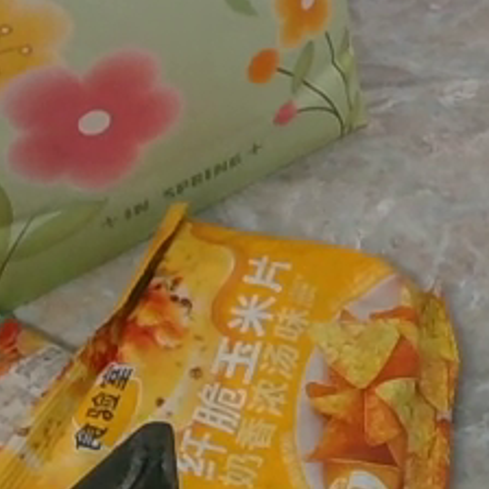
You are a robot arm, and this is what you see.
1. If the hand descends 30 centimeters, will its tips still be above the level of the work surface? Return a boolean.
false
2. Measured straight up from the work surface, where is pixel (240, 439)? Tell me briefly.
Pixel (240, 439) is 2.8 centimeters above the work surface.
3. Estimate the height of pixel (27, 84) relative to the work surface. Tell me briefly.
Relative to the work surface, the height of pixel (27, 84) is 11.9 centimeters.
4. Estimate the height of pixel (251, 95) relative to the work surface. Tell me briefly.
Relative to the work surface, the height of pixel (251, 95) is 6.7 centimeters.
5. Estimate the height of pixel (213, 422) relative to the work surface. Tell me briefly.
Relative to the work surface, the height of pixel (213, 422) is 3.0 centimeters.
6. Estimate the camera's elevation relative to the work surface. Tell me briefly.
The camera is 29.1 centimeters above the work surface.
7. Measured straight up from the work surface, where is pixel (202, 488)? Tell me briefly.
Relative to the work surface, the height of pixel (202, 488) is 3.1 centimeters.
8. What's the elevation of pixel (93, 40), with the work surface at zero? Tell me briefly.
Measured up from the work surface, pixel (93, 40) is at 12.7 centimeters.
